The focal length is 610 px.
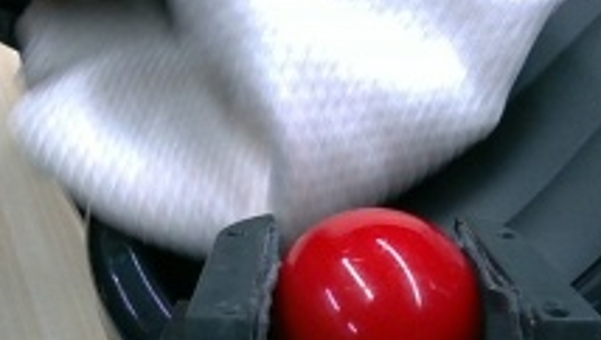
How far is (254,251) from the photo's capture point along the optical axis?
0.288 ft

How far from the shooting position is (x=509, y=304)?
72mm

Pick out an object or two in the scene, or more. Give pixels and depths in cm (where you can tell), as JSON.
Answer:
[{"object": "red ball", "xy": [374, 316], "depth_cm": 7.4}, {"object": "cloth", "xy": [279, 80]}]

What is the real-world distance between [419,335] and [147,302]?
0.05m

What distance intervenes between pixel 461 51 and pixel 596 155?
0.05m

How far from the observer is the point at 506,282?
7.6cm

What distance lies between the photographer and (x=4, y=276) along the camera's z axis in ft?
0.84

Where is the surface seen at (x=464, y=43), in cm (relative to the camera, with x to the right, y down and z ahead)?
(4.3, -3.3, 16.3)

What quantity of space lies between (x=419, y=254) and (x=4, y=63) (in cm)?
35.6

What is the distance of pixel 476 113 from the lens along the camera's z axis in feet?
0.52

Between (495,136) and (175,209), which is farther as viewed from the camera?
(495,136)

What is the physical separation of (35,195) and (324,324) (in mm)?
253

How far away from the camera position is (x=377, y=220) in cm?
8.8

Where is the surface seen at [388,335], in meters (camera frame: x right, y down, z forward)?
(0.011, 0.020, 0.073)

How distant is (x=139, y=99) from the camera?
157mm

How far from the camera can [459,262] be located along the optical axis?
84 millimetres
